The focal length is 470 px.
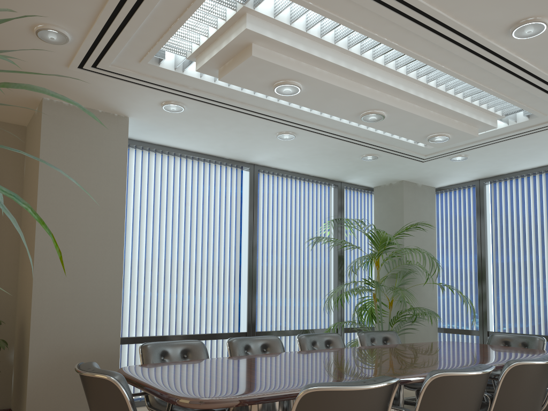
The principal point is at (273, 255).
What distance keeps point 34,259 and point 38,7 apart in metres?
2.11

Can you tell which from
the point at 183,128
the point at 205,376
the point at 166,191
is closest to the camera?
the point at 205,376

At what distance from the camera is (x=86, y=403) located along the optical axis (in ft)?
14.3

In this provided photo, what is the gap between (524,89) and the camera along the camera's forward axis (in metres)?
3.99

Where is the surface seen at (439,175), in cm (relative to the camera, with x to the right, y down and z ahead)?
(242, -117, 692)

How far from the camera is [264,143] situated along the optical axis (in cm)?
554

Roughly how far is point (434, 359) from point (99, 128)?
148 inches

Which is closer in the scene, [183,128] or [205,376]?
[205,376]

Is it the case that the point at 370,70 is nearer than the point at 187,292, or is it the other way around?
the point at 370,70

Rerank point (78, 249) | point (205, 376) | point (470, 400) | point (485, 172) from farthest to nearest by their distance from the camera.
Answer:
point (485, 172) → point (78, 249) → point (205, 376) → point (470, 400)

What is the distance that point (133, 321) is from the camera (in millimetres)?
5432

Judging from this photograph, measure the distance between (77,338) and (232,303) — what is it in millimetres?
2255

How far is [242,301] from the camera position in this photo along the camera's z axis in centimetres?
632

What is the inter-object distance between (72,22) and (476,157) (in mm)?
4835

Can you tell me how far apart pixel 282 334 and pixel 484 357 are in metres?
2.97

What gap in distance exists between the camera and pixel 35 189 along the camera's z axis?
4.36 meters

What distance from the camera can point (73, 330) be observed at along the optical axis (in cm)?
433

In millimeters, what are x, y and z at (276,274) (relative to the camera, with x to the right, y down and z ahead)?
(34, 264, 6702)

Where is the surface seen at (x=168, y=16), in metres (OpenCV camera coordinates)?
(-0.67, -1.53, 3.03)

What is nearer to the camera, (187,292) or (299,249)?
(187,292)

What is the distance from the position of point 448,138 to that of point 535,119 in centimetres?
88

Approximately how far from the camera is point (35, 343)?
4144mm

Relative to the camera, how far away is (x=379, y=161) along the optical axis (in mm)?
6212
